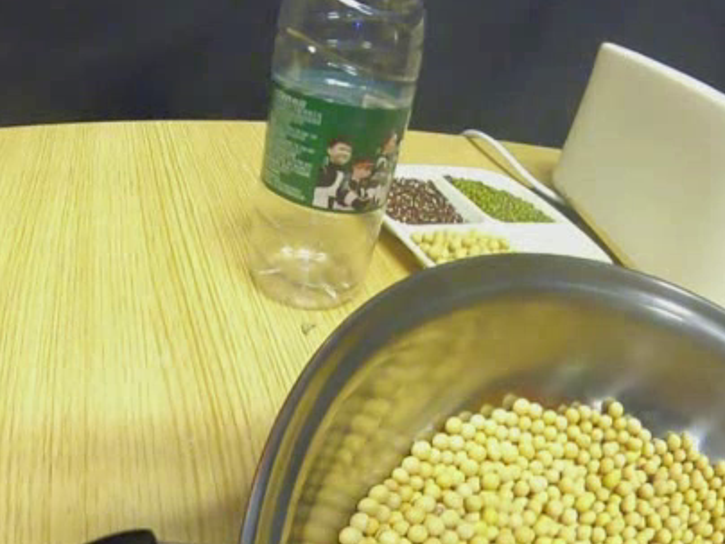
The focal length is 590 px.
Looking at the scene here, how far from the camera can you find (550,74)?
0.558m

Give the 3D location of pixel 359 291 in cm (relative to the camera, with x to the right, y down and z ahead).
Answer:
(-0.1, 1.2, 30.6)

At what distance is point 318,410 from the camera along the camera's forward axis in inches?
5.59

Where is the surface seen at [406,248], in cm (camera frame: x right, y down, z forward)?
(2.8, -1.6, 35.2)

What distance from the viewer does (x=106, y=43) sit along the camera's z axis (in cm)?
38.7

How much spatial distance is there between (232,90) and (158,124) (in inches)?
2.86

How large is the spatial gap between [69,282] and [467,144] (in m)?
0.413

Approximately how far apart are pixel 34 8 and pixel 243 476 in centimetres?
40.4

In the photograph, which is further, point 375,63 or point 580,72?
point 580,72

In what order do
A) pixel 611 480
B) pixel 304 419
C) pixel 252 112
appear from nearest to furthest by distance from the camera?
pixel 304 419 → pixel 611 480 → pixel 252 112

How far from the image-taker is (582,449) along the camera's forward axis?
0.764 ft

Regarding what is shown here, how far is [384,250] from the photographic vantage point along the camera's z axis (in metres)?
0.347

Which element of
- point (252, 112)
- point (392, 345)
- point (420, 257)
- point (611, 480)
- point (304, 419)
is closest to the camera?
point (304, 419)

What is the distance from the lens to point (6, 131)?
0.386m

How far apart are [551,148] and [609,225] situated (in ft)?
0.837

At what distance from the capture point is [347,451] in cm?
17.7

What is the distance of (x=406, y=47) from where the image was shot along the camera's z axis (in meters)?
0.225

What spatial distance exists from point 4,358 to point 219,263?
132 mm

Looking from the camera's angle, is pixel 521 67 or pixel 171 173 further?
pixel 521 67

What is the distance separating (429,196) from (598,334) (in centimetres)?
19.2

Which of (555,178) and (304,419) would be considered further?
(555,178)

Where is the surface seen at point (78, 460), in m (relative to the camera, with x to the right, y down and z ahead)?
(-0.102, 0.080, 0.178)

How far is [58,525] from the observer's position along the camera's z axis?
0.154 meters
